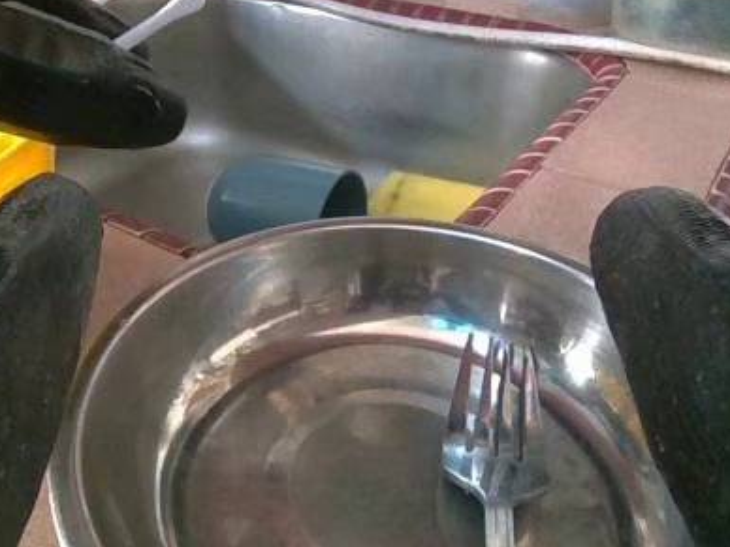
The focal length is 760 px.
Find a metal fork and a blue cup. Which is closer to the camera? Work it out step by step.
Metal fork: pixel (490, 442), depth ≈ 18.1 cm
Blue cup: pixel (260, 192), depth ≈ 49.3 cm
Comparison: 18.1 < 49.3
Closer: metal fork
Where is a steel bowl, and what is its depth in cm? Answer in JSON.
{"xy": [247, 480], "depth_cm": 17.7}
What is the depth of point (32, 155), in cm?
19.1
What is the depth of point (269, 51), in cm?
62.5
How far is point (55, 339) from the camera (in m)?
0.081
